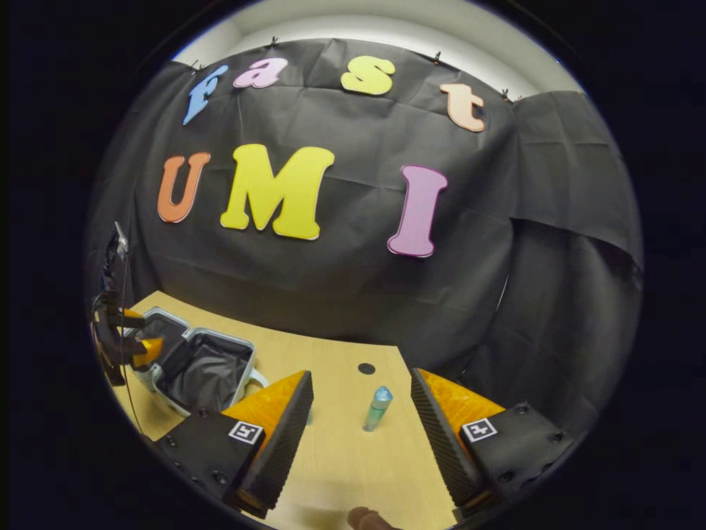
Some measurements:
(1) Need the farther of the spot at (208, 241) and the open suitcase near (200, 368) from the camera.
Solution: The spot at (208, 241)
(2) How far back from the lens is the spot at (426, 161) (cm)?
Solution: Roughly 64.5 cm
(3) Estimate the camera's range to the spot at (340, 138). Give it in cm.
Solution: Roughly 63.1 cm
(4) Estimate, in the real 3D scene, the distance from the open suitcase near (200, 368) to the spot at (476, 237). Give it in cm.
Solution: Roughly 95.8 cm
(5) In this image, is the spot at (243, 146) over 50 cm away from the camera? Write 1 for yes and 0 for no.
Solution: 1
(6) For this image, is the spot at (261, 293) less than 40 cm away from the camera? Write 1 for yes and 0 for no.
Solution: 0
(7) Tell me the distance from the viewpoint to the spot at (476, 237). Give it in cm.
Solution: Roughly 71.5 cm
